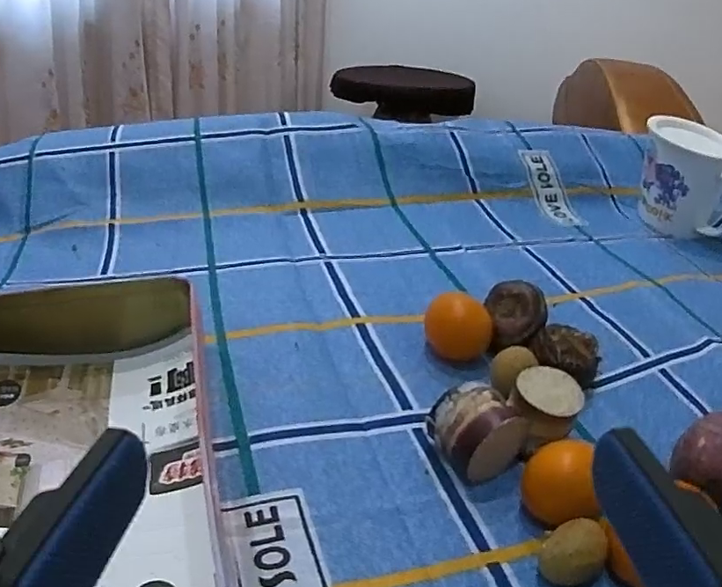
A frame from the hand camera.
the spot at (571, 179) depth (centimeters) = 49
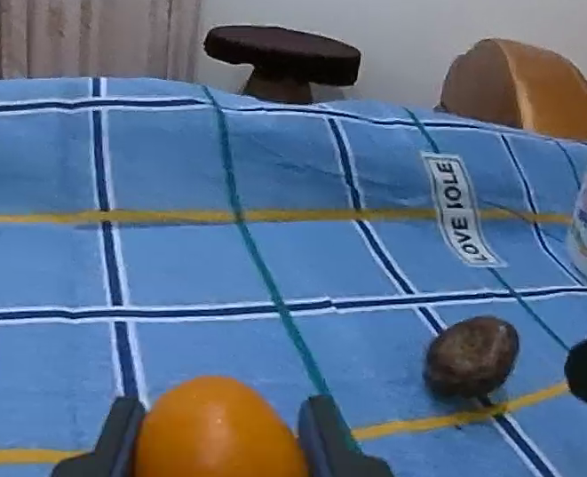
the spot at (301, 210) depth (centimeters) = 33
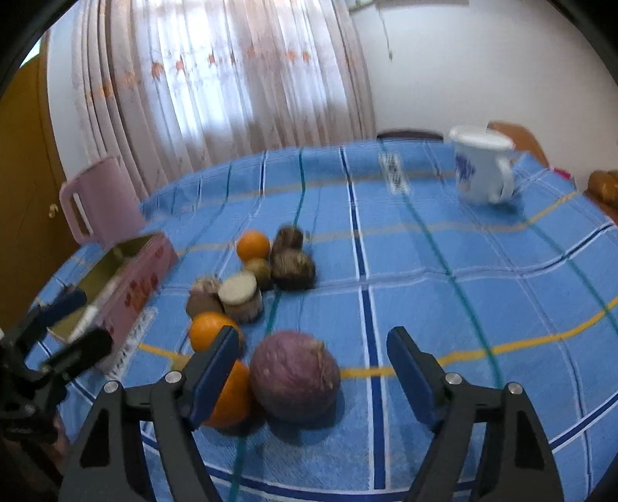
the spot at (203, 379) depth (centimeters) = 7
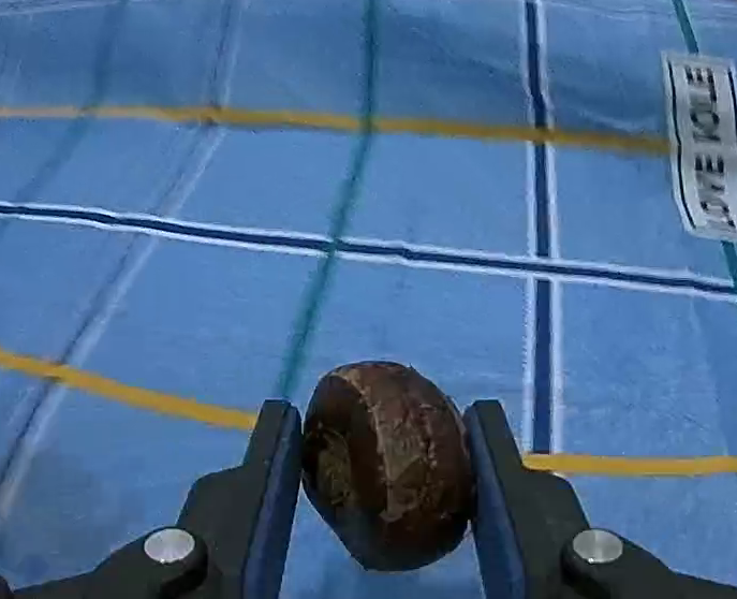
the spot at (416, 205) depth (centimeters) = 26
